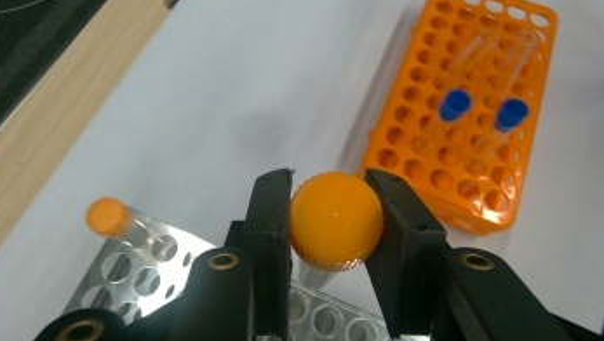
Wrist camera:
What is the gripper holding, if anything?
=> The gripper is holding a tube with an orange cap.
What's the additional depth of the metal rack @ <324, 324> compared with the tube @ <336, 221>? I need it in centimeters.
=> 15
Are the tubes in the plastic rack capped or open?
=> The two tubes in the plastic rack are capped with blue caps.
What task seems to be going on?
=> Moving capped tubes to or from a rack
